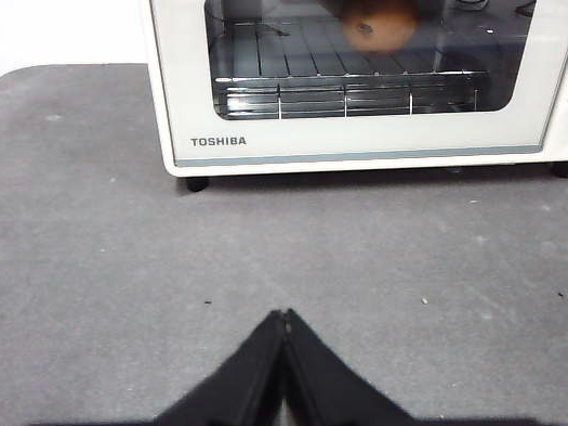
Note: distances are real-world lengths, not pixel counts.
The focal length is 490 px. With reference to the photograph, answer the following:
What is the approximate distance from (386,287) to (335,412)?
0.777 feet

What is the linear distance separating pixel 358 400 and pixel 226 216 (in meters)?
0.305

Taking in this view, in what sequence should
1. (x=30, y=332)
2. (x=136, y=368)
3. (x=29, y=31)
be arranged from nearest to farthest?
(x=136, y=368), (x=30, y=332), (x=29, y=31)

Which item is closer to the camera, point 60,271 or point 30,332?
point 30,332

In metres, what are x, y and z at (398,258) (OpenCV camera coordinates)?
(0.078, 0.031, 0.334)

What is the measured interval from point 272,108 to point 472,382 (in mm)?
225

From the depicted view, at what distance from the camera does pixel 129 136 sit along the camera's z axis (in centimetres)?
51.3

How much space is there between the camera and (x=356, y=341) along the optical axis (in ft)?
0.890

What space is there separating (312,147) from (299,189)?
0.045 m

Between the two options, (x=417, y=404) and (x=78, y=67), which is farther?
(x=78, y=67)

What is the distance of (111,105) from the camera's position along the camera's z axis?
588 mm

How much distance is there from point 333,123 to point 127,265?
182mm

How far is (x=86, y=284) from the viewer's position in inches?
12.43

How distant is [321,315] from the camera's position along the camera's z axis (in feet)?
0.946

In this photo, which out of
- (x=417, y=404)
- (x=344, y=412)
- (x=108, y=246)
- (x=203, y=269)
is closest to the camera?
(x=344, y=412)

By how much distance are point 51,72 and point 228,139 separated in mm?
462

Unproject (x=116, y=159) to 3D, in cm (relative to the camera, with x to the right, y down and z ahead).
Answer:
(-15.9, -5.0, 46.7)

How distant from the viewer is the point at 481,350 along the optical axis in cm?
26.5

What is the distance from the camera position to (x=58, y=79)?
67.5 centimetres

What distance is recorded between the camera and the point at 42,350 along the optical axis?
0.270 m

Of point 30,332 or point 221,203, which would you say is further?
point 221,203

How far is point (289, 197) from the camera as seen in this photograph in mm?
403

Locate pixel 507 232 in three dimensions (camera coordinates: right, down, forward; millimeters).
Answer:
(161, 14, 356)
